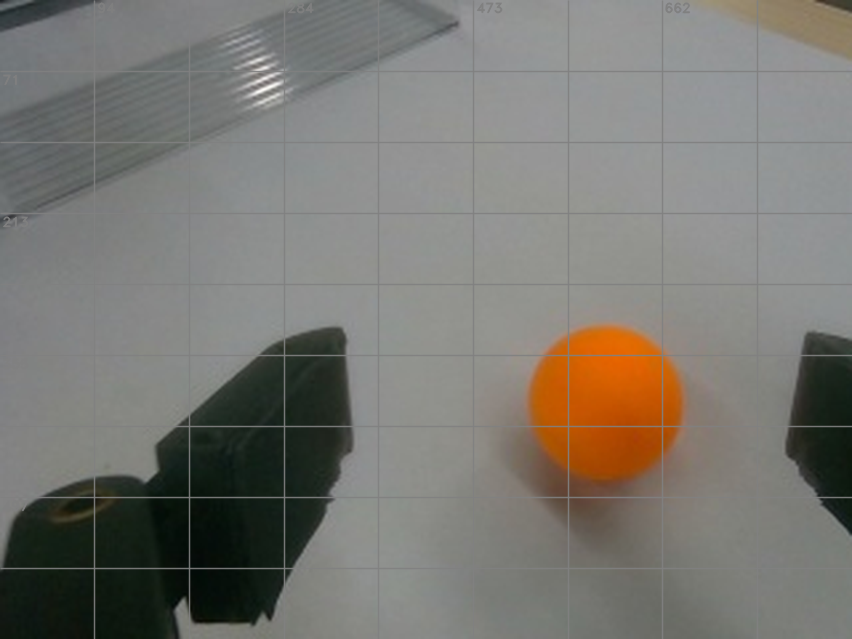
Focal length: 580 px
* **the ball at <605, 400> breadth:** 3.9 cm
